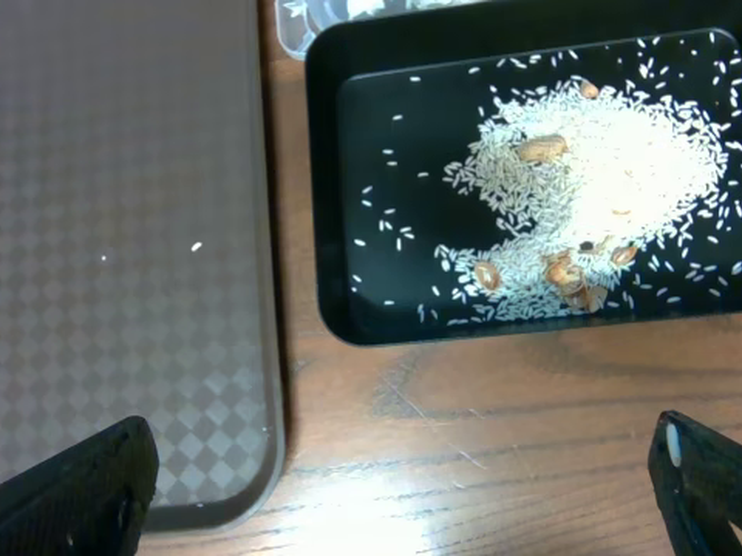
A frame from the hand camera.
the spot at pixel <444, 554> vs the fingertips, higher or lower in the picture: lower
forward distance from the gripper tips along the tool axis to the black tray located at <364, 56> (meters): 0.26
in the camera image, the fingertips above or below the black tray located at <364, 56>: below
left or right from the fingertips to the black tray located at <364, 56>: left
